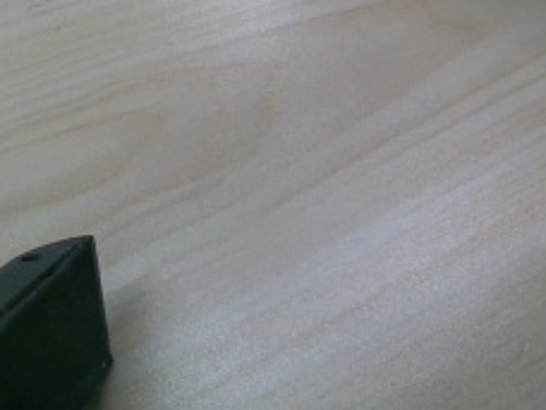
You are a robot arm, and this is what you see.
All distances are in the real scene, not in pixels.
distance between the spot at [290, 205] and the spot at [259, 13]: 5.9 cm
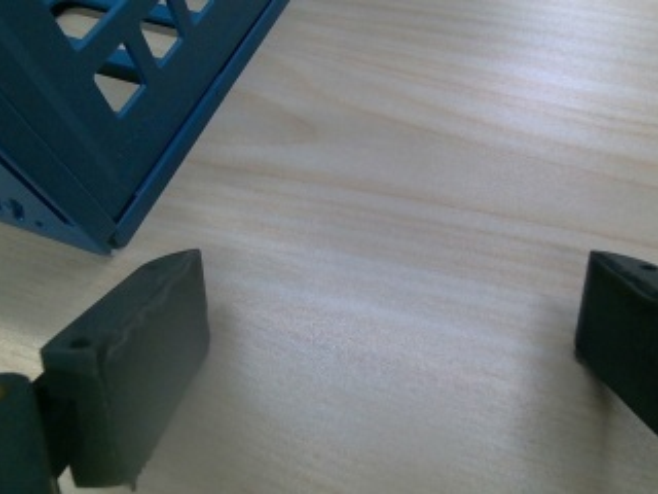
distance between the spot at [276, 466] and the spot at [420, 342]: 3.9 cm
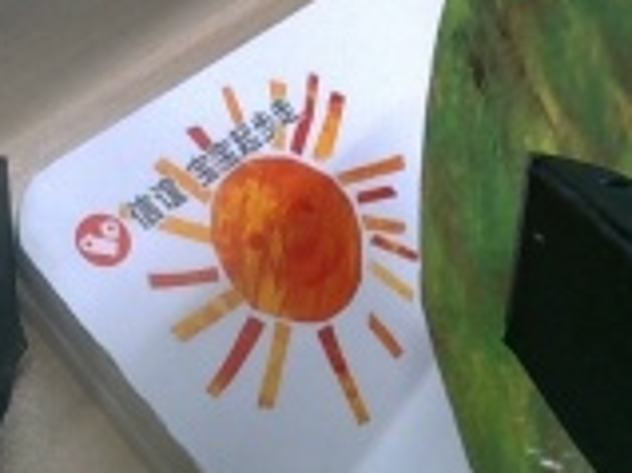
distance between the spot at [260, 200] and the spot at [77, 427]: 3.9 cm
